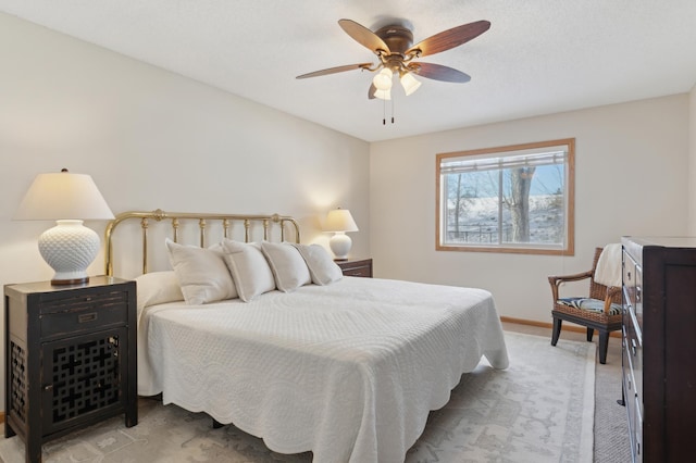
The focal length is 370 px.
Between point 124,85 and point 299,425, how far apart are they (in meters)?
2.60

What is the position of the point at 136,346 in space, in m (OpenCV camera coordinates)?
(-1.24, 0.67, 2.14)

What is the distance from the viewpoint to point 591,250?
388 cm

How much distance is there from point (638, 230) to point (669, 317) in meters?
3.24

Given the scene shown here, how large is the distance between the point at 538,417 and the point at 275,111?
348cm

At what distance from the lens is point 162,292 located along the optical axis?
2422mm

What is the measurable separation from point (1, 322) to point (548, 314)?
15.4ft

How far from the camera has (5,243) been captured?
2160 mm

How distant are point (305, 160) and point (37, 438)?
3.26 metres

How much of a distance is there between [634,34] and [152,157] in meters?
3.43

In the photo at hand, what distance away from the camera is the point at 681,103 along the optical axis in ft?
11.3

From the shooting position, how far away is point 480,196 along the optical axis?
4.66 meters

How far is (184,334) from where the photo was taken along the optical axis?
2045mm

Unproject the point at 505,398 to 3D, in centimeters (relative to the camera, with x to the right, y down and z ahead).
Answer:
(104, 111, 244)

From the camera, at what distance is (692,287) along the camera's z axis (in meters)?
1.05

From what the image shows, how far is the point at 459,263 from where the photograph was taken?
185 inches

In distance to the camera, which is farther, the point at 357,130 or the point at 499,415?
the point at 357,130

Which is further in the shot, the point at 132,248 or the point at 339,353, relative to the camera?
the point at 132,248

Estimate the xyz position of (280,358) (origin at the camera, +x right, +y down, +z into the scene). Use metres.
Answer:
(-0.31, 0.57, 1.66)

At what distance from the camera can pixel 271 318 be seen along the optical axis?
2076 mm

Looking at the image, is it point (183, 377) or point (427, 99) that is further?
point (427, 99)

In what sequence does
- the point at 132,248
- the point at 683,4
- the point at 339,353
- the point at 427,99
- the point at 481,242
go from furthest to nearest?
the point at 481,242
the point at 427,99
the point at 132,248
the point at 683,4
the point at 339,353

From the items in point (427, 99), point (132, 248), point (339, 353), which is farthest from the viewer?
point (427, 99)
